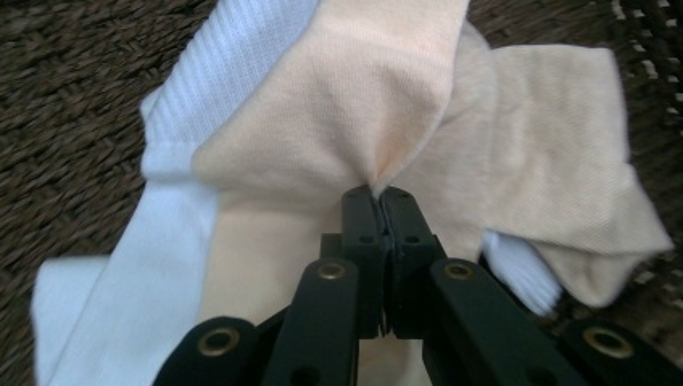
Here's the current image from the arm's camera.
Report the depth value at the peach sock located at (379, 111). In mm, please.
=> Around 94 millimeters.
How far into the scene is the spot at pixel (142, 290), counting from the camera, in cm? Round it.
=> Its depth is about 11 centimeters.
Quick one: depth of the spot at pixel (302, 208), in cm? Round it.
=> About 11 centimeters.
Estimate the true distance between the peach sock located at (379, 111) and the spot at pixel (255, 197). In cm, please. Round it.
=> Best guess: 4 centimeters.
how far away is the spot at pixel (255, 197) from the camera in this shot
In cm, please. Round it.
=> Maybe 10 centimeters.
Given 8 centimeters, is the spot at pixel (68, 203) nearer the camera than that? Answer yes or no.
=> No.
